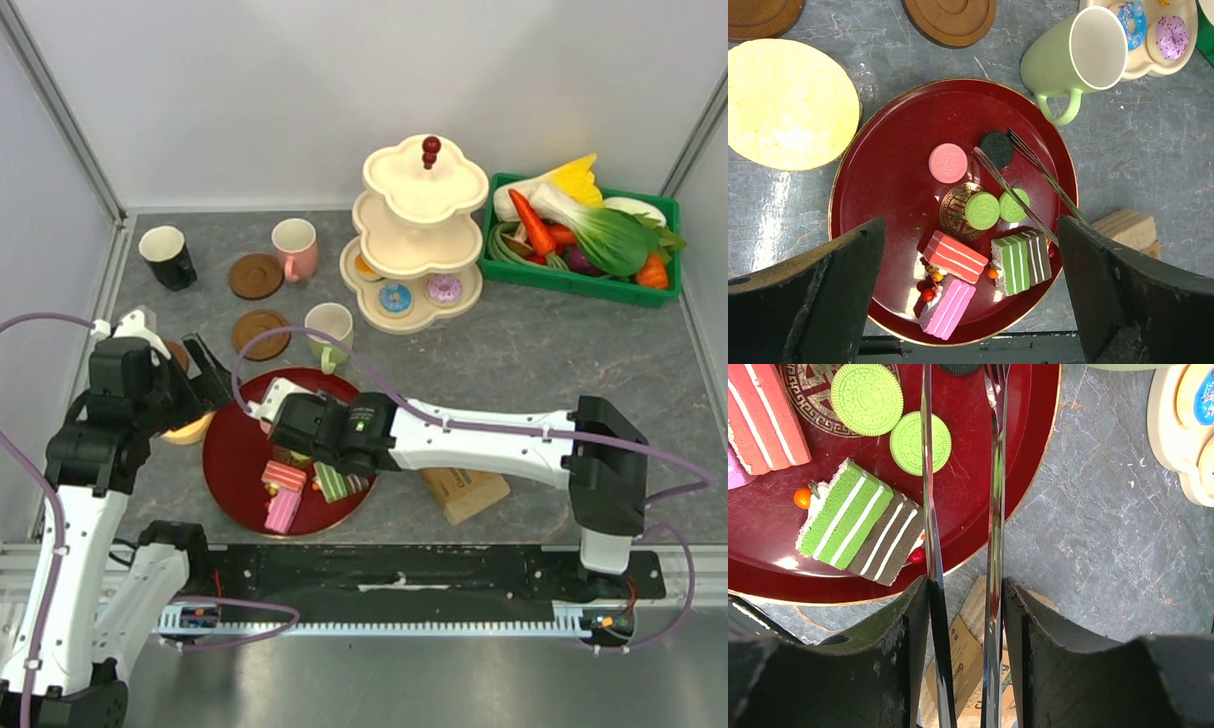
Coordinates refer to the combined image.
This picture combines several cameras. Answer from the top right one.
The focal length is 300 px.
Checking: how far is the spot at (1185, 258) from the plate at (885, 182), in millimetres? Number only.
576
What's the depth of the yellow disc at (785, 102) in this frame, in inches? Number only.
9.6
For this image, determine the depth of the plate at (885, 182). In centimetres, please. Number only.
31.8
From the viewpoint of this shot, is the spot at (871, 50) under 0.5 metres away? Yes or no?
yes
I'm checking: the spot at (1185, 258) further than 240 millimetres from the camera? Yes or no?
yes
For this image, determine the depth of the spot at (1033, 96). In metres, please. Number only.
0.391
